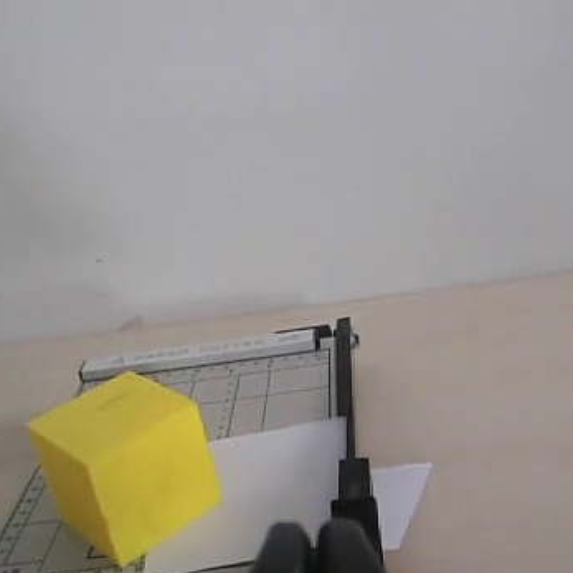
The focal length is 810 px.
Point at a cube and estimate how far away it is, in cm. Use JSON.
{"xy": [124, 449], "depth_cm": 36.7}
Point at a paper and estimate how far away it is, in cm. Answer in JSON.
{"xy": [278, 474], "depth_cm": 42.9}
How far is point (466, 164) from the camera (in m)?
0.643
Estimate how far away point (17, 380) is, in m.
0.677
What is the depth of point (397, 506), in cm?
45.3
